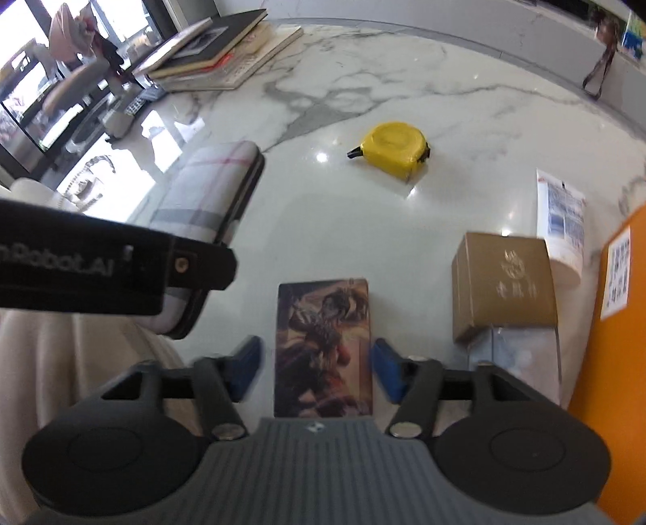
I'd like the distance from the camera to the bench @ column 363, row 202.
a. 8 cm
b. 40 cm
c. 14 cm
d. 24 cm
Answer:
d
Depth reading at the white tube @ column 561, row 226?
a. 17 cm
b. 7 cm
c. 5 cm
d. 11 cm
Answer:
a
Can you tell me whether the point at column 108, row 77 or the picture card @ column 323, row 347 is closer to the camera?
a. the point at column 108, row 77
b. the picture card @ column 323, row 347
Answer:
b
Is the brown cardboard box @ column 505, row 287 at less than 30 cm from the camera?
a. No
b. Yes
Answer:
b
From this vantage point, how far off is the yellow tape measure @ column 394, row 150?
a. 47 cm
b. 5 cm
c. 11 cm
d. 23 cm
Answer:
d
